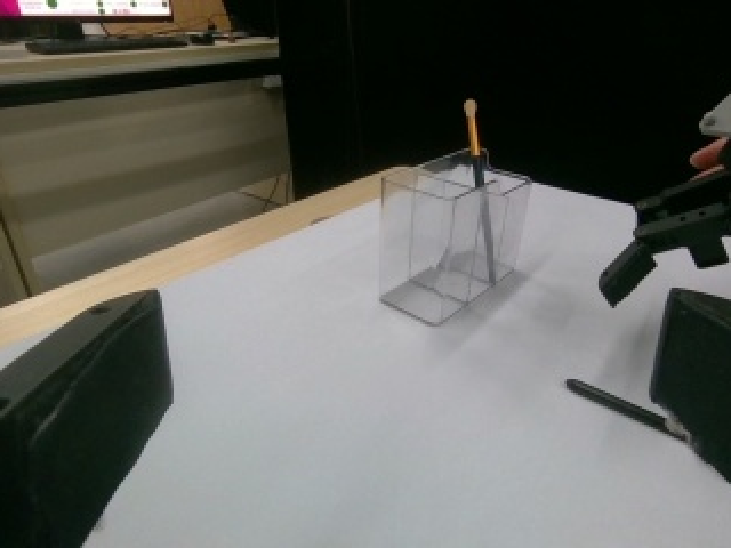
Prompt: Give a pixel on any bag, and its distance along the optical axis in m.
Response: I can't find the bag in this picture.

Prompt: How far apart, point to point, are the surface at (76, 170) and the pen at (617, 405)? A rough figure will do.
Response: 1.5 m

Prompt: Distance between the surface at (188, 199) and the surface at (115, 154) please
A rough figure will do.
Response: 0.3 m

